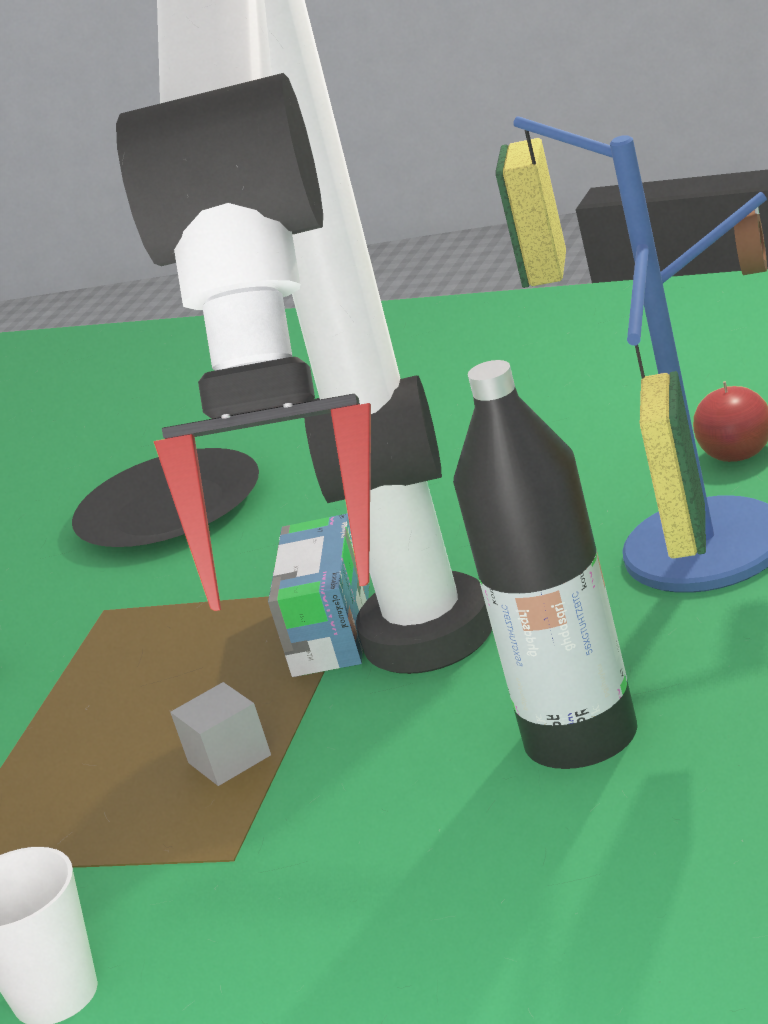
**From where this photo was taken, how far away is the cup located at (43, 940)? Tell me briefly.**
Somewhere near 4.7 ft.

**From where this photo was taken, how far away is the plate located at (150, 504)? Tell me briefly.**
Somewhere near 7.1 ft.

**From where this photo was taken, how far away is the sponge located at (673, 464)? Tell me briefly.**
Somewhere near 4.9 ft.

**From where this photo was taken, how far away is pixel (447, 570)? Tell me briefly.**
Somewhere near 5.8 ft.

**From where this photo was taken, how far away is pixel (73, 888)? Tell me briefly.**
Somewhere near 4.8 ft.

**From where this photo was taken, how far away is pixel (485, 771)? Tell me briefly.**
Somewhere near 5.3 ft.

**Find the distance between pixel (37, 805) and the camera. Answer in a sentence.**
It's about 5.6 ft away.

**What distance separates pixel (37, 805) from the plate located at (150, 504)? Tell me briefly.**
1.6 ft

